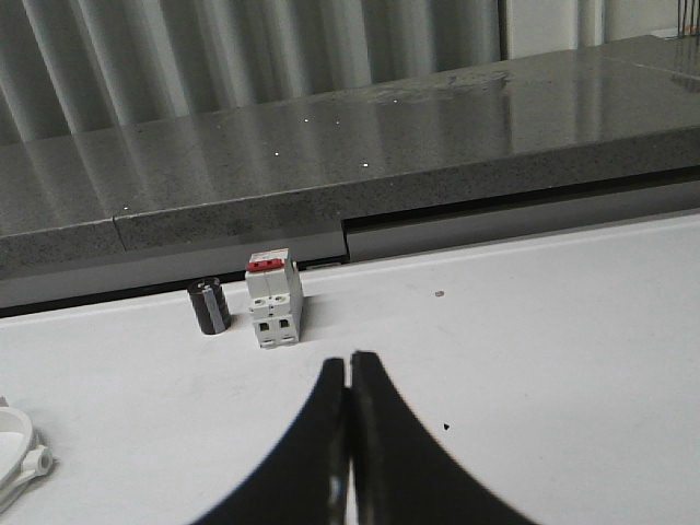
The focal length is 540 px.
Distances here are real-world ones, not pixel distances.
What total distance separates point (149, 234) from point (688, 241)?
0.526 meters

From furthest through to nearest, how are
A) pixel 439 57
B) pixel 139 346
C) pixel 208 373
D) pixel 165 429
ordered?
pixel 439 57
pixel 139 346
pixel 208 373
pixel 165 429

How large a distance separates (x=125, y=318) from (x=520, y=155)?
43.0 cm

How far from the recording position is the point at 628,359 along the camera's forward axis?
0.380m

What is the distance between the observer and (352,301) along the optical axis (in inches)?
20.17

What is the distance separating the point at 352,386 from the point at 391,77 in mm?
1062

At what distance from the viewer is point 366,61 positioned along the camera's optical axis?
1039mm

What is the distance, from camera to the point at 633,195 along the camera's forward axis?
55.4 centimetres

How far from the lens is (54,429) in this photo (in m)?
0.420

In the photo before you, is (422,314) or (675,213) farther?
(675,213)

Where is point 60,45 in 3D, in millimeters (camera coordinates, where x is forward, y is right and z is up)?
(1060, -557, 399)

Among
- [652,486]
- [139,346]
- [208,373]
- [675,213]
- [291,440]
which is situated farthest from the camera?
[675,213]

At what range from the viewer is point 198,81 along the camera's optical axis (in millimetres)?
1088

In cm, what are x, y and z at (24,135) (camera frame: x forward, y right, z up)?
(112.3, -66.5, 23.7)

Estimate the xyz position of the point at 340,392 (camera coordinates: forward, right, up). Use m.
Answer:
(0.095, -0.001, -0.025)

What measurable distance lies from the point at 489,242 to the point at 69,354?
16.97 inches

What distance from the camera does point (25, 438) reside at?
38.5 centimetres

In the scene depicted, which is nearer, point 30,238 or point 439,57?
point 30,238

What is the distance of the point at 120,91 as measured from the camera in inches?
42.76

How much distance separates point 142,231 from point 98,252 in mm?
54

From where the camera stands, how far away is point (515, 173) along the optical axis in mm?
532

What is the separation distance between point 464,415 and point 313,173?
1.043 feet

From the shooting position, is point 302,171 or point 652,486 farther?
point 302,171
